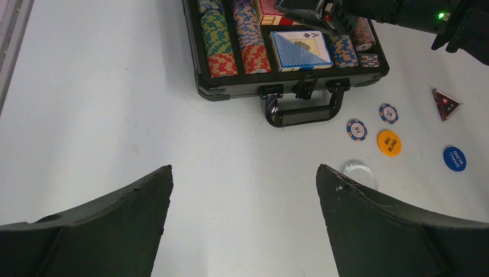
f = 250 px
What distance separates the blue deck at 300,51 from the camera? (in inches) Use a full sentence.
The z-distance from the camera to the blue deck at 300,51 is 15.1 in.
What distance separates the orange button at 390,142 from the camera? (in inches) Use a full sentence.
The z-distance from the camera to the orange button at 390,142 is 17.8 in.
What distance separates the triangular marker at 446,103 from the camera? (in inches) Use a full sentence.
The z-distance from the camera to the triangular marker at 446,103 is 20.0 in.
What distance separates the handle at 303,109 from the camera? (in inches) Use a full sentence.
The z-distance from the camera to the handle at 303,109 is 15.9 in.
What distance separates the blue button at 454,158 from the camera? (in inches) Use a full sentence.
The z-distance from the camera to the blue button at 454,158 is 18.8 in.
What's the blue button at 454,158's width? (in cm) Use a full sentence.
Side to side, the width of the blue button at 454,158 is about 5.5 cm.
